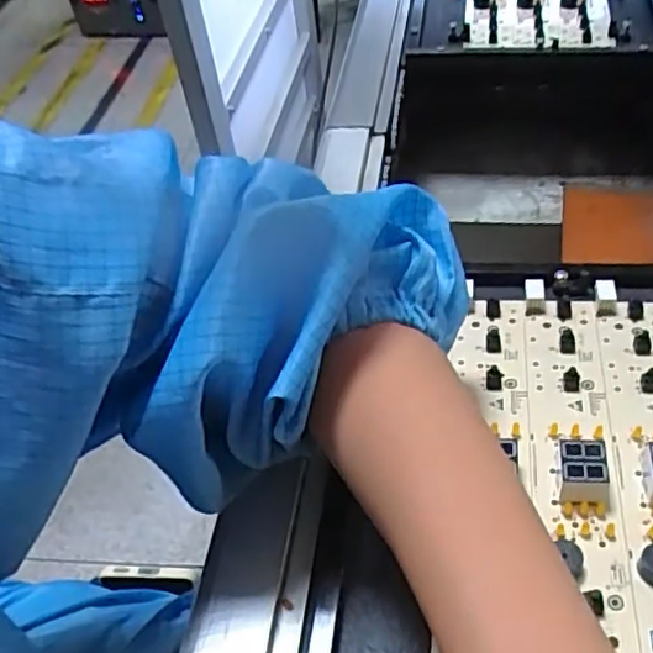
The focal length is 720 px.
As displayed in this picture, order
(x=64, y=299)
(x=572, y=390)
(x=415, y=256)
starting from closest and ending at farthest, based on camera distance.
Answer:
1. (x=64, y=299)
2. (x=415, y=256)
3. (x=572, y=390)

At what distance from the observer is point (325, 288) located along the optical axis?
24.8 cm

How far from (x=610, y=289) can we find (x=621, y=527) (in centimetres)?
15.9

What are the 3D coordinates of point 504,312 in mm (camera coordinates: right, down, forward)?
(104, -8, 409)

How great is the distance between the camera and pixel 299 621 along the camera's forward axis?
0.292 m

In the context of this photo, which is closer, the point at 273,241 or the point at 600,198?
the point at 273,241

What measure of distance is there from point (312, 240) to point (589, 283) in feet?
0.758

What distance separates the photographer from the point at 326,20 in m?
2.631

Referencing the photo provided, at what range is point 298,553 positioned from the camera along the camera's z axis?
1.003ft

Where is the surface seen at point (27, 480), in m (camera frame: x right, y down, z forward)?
(-0.101, 0.054, 0.257)

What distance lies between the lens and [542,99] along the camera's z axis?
2.504 feet

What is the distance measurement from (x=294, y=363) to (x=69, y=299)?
0.071 meters

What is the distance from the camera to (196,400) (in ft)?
0.802

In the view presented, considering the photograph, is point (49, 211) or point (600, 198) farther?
point (600, 198)

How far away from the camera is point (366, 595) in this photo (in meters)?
0.301

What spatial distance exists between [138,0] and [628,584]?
2.798 m

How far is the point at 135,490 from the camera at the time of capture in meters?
1.271

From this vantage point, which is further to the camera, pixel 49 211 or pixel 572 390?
pixel 572 390

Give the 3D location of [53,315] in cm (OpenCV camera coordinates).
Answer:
(-8.0, -0.2, 22.8)

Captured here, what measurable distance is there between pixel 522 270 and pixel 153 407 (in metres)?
0.256

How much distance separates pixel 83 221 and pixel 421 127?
2.047 ft

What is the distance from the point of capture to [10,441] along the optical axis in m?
0.244

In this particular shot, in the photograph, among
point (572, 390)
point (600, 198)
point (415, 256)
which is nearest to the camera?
point (415, 256)
